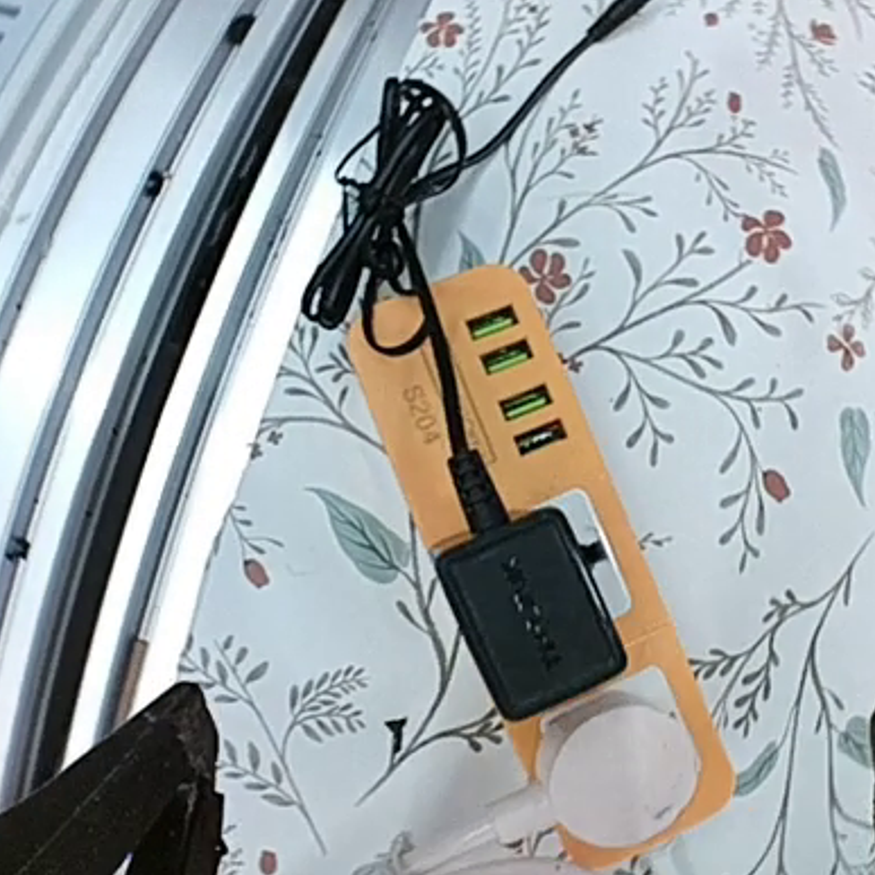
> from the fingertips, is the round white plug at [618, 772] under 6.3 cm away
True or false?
false
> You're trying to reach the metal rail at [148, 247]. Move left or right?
Looks like left.
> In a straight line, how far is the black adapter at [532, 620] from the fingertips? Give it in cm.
About 4.0 cm from the black adapter at [532, 620].
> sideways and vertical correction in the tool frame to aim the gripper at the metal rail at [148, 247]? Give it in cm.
It's 11.7 cm to the left and 2.1 cm up in the gripper's frame.
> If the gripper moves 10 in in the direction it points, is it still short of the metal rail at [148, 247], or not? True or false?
false
